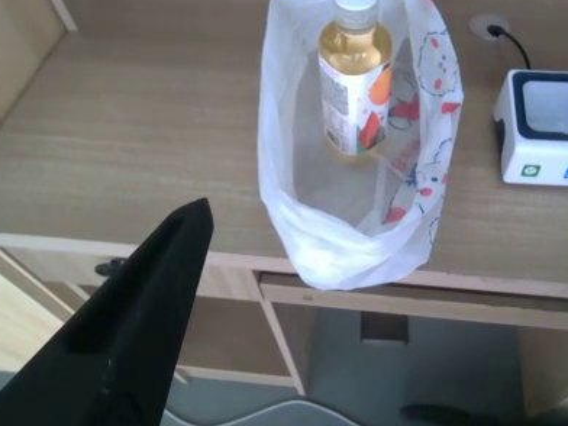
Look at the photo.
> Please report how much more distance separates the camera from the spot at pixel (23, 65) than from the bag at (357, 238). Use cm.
26.0cm.
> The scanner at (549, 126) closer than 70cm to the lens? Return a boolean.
True
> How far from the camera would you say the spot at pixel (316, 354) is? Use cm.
108.4cm.
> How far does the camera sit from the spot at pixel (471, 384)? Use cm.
99.6cm.
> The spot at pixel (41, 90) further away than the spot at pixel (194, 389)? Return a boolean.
False
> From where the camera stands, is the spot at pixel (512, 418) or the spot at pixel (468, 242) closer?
The spot at pixel (468, 242).
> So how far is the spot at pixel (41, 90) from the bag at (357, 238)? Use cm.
45.9cm.
